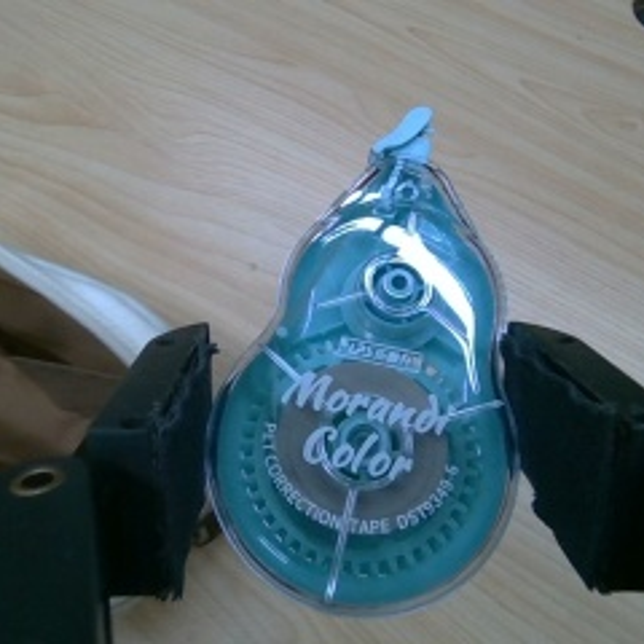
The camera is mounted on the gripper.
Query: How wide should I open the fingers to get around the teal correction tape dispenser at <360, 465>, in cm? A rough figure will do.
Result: Approximately 4 centimetres
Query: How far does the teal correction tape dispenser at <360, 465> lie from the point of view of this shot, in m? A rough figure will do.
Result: Approximately 0.08 metres
